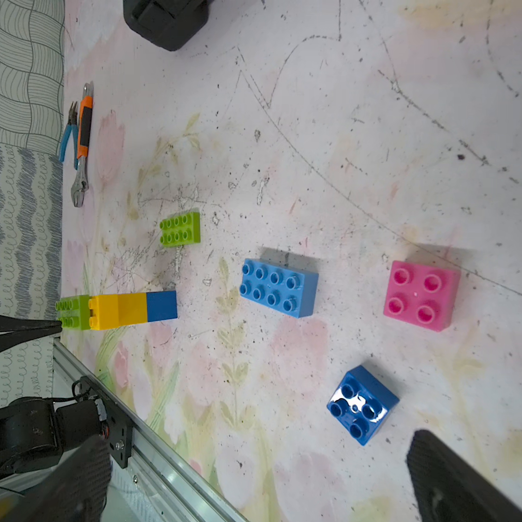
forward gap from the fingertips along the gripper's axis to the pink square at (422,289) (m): 0.090
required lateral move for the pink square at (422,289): right
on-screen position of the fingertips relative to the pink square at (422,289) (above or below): below
